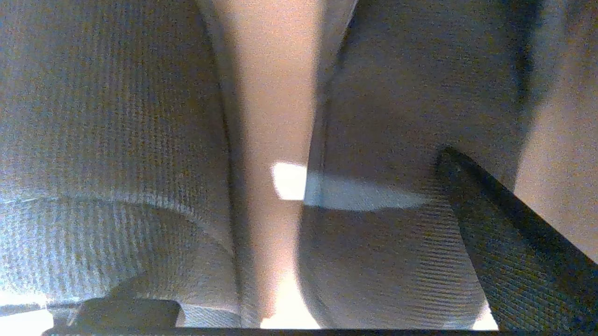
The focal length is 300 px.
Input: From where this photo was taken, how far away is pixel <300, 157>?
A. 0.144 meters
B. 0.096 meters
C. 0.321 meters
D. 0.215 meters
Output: A.
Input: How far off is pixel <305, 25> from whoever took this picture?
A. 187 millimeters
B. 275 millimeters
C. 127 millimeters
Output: C.
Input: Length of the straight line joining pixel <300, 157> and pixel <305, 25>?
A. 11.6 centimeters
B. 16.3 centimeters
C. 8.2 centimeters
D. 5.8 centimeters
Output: D.
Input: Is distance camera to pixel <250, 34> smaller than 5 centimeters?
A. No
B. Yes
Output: A.
